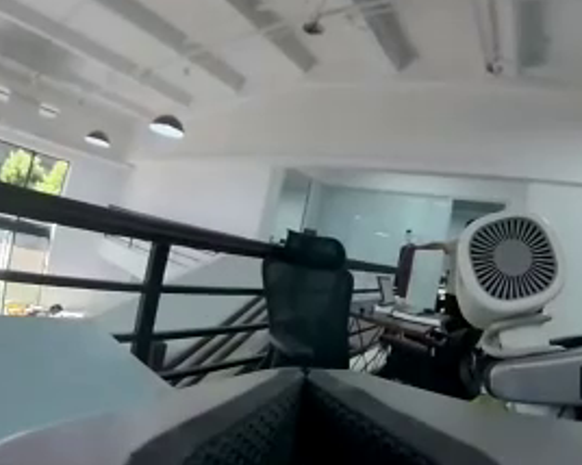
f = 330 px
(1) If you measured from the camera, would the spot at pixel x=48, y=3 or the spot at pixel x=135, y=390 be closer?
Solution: Closer: the spot at pixel x=135, y=390
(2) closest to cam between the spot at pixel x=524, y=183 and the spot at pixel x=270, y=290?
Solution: The spot at pixel x=270, y=290 is nearer the lens.
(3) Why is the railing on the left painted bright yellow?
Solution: The railing is not bright yellow; it is black or very dark.
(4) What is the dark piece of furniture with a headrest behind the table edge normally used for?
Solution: It is a chair, normally used for sitting at a desk.
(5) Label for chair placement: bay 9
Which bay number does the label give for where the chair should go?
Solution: The label says the chair should go in bay 9.
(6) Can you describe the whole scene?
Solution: This is a bright indoor space with white walls, a white ceiling with beams, and hanging lamps. A dark office chair stands near a black railing, with a cluttered desk behind it and a rounded white device with a round, dark grille on the right. A window on the left shows green foliage outside.
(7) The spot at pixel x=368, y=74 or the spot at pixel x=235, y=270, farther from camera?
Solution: The spot at pixel x=368, y=74 is further away.
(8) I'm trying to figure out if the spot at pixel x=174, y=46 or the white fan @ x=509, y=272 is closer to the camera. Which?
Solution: The white fan @ x=509, y=272, by the look of it.
